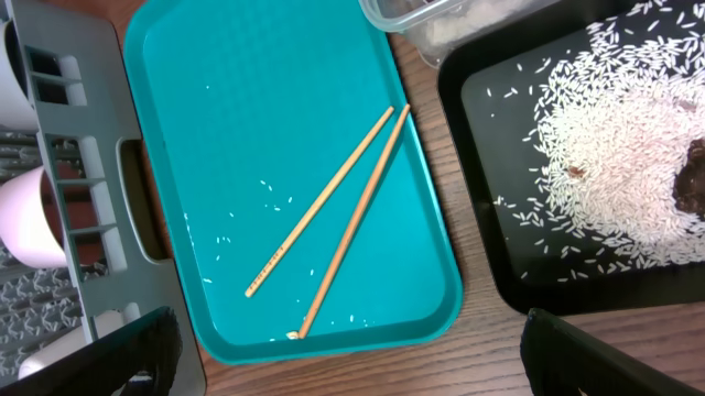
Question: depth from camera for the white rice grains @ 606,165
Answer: 23.8cm

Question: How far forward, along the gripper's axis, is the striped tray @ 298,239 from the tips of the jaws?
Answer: I can't answer that: there isn't a striped tray in the photo.

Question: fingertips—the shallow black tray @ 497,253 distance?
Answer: 20.6cm

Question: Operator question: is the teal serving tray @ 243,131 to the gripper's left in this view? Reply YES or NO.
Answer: YES

